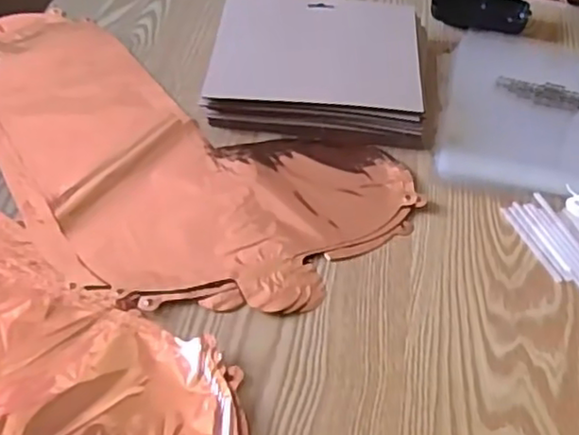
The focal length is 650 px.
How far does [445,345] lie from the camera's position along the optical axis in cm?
45.5

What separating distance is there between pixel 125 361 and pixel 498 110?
402 millimetres

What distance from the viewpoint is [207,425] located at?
1.354 ft

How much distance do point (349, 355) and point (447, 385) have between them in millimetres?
68

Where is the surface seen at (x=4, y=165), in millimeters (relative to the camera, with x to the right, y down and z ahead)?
(-232, -45, 569)

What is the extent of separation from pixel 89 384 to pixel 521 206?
1.160ft

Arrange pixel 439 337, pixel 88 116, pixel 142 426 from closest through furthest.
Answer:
pixel 142 426, pixel 439 337, pixel 88 116

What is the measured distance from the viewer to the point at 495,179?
567 millimetres

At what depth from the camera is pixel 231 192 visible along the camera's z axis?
546mm

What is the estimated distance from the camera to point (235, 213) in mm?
531

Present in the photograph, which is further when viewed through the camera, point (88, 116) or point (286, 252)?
point (88, 116)

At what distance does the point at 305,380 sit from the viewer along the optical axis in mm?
440

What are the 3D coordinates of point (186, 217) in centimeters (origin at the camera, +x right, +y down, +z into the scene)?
(-7.9, -0.1, 52.8)

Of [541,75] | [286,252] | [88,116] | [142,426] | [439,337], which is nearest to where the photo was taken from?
[142,426]

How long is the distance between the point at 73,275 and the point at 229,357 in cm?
13.4

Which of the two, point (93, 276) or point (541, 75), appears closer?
point (93, 276)

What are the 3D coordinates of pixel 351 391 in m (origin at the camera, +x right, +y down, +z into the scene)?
(0.042, 0.113, 0.434)

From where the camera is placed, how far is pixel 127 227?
523 millimetres

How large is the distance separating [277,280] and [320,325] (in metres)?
0.048

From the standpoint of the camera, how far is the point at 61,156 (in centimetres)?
56.9

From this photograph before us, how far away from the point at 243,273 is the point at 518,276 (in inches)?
8.27

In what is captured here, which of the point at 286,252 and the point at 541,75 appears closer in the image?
the point at 286,252

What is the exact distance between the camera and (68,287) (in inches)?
19.21
